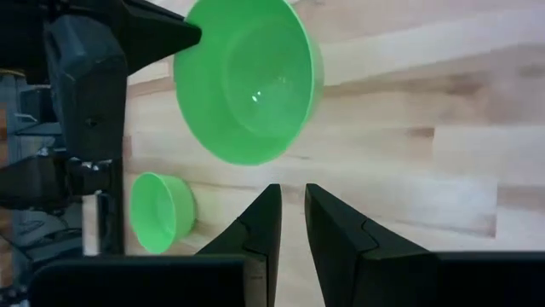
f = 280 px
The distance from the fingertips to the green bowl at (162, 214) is 40 cm.
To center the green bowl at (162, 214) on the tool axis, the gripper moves 19 cm left and 20 cm down.
